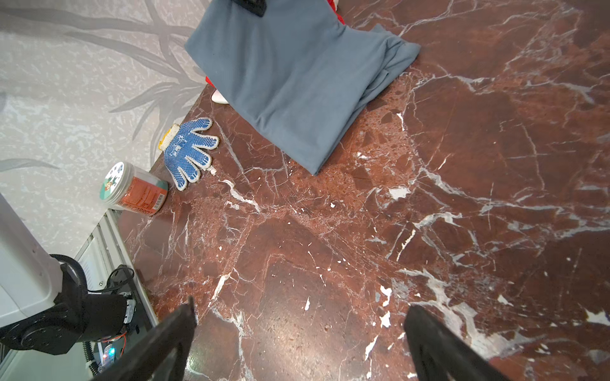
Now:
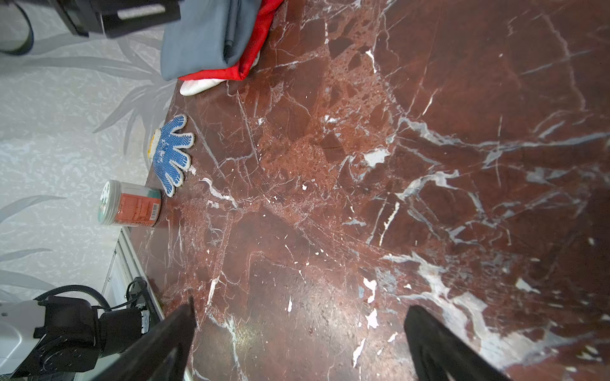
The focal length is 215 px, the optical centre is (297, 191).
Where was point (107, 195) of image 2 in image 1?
[119, 175]
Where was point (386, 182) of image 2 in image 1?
[405, 213]
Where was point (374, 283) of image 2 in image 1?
[389, 290]
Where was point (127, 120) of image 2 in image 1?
[145, 109]
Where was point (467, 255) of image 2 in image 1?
[465, 275]
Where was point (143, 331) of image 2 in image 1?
[126, 321]
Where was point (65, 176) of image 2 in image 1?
[67, 146]
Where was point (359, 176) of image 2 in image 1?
[383, 205]
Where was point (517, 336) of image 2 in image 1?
[497, 336]
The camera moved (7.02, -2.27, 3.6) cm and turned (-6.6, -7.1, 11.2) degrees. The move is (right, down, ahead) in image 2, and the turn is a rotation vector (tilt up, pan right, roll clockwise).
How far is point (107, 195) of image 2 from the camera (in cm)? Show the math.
Match in image 1: (119, 175)
Lens distortion: small
Without the rotation = (119, 175) rotated by (6.6, 7.1, -11.2) degrees = (157, 182)
Shift in x = 157 − 107 = 50 px
Pixels from centre = 157 − 297 = -140 px
Depth = (focal length × move right − pixels from centre × move ahead) ÷ shift = (215 × 7.02 − (-140) × 3.6) ÷ 50 = (1509.3 − (-504)) ÷ 50 = 2013.3 ÷ 50 = 40.3 cm
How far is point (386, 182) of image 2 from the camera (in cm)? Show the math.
Match in image 1: (405, 213)
Lens distortion: small
Without the rotation = (405, 213) rotated by (6.6, 7.1, -11.2) degrees = (441, 163)
Shift in x = 441 − 386 = 55 px
Pixels from centre = 441 − 297 = 144 px
Depth = (focal length × move right − pixels from centre × move ahead) ÷ shift = (215 × 7.02 − 144 × 3.6) ÷ 55 = (1509.3 − 518.4) ÷ 55 = 990.9 ÷ 55 = 18.0 cm
